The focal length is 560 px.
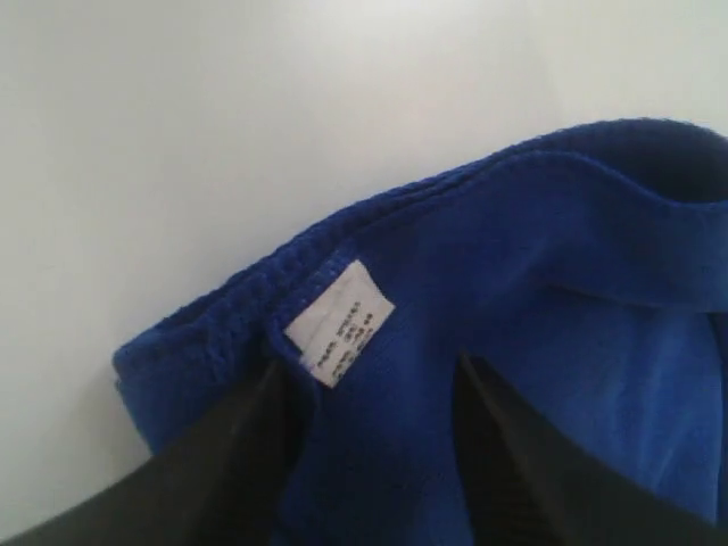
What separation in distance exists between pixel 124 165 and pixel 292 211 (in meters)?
0.044

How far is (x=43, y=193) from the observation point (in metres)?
0.132

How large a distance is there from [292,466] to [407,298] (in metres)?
0.049

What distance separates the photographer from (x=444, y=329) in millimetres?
151

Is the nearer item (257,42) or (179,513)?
(179,513)

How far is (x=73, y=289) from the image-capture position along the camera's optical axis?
5.11 inches

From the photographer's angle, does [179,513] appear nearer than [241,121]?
Yes

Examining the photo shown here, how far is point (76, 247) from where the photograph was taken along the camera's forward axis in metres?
0.132

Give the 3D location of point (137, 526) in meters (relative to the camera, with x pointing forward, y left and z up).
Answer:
(0.062, 0.025, -0.030)

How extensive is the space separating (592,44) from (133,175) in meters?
0.186

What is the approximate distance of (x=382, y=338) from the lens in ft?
0.459

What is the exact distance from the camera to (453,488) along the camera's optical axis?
0.142m

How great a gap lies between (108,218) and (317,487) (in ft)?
0.265

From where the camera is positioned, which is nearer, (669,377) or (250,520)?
(250,520)

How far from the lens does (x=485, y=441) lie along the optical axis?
0.094 metres

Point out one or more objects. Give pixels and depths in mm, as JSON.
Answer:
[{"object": "white tag", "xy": [340, 323], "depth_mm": 131}]

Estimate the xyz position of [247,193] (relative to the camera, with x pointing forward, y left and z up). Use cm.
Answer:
(15.1, 3.1, 1.5)

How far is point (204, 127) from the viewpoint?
0.497ft
